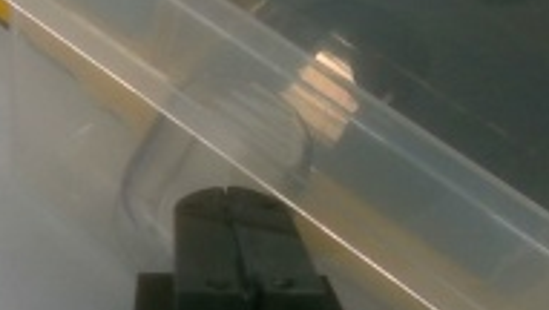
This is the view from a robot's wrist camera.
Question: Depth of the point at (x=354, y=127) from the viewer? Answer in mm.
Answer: Somewhere near 75 millimetres.

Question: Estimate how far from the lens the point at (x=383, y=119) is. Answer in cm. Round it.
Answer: It's about 7 centimetres away.

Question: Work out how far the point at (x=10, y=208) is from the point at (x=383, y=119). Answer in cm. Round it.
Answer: approx 13 centimetres

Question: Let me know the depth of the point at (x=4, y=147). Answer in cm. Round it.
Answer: About 18 centimetres.

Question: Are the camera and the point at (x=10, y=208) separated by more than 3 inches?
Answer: yes

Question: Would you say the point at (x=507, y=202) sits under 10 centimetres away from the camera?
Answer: yes

